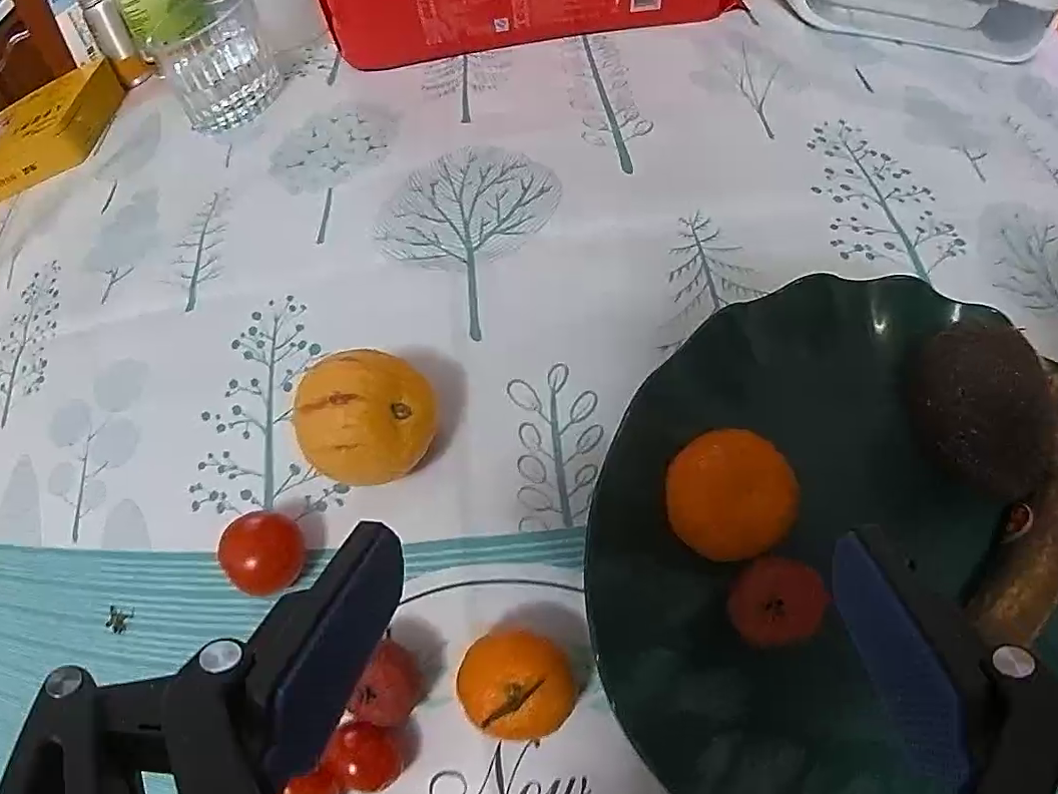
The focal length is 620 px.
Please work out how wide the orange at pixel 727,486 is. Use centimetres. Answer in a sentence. From the image, the width of the orange at pixel 727,486 is estimated at 4.6 centimetres.
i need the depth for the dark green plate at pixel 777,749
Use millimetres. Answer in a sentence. The z-distance from the camera to the dark green plate at pixel 777,749 is 179 millimetres.
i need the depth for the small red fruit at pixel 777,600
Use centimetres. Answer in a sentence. The small red fruit at pixel 777,600 lies at roughly 18.5 centimetres from the camera.
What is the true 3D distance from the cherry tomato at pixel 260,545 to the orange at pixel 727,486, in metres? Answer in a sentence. Taking depth into account, the cherry tomato at pixel 260,545 and the orange at pixel 727,486 are 0.171 metres apart.
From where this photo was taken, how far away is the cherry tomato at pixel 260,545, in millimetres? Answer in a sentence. From where the picture was taken, the cherry tomato at pixel 260,545 is about 197 millimetres away.
